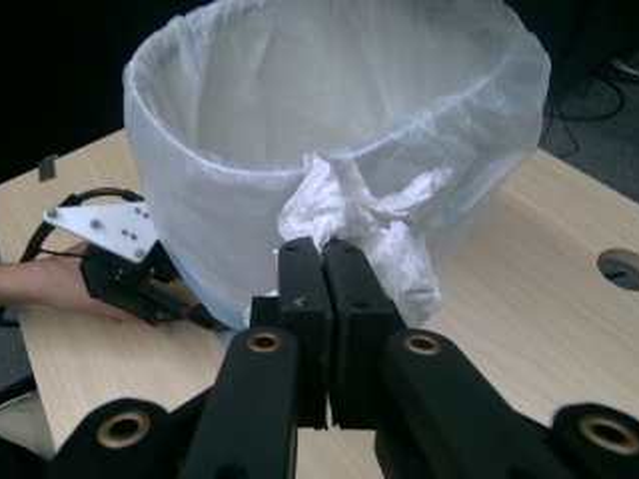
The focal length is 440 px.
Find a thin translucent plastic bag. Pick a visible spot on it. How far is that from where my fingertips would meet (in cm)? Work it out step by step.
Where the fingertips would meet: pixel (307, 264), depth: about 11.2 cm
Thin translucent plastic bag: pixel (392, 86), depth: about 33.5 cm
Ahead = object depth - fingertip depth = 33.5 - 11.2 = 22.3 cm
Right of the fingertips: about 8.3 cm
Down from the fingertips: about -12.5 cm
Straight-line distance = sqrt(ahead^2 + right^2 + down^2) = sqrt(22.3^2 + 8.3^2 + (-12.5)^2) = 26.9 cm
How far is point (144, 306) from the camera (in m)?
0.357
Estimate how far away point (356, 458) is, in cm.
33.2
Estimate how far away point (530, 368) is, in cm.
36.0
